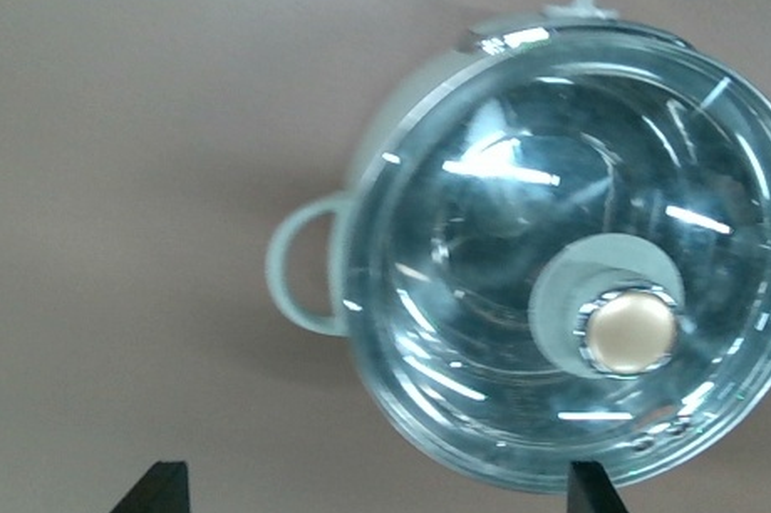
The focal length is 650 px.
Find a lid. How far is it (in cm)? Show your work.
Location: (543, 347)
Edges: (439, 459), (720, 64)
Apparent size = sqrt((720 - 439)**2 + (459 - 64)**2) = 485 px
Real size ~ 22.7 cm
Depth = focal length * real size / apparent size = 650 * 22.7 / 485 = 30.4 cm
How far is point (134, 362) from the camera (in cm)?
45.5
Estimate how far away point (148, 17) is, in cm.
39.6
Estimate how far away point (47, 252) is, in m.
0.430
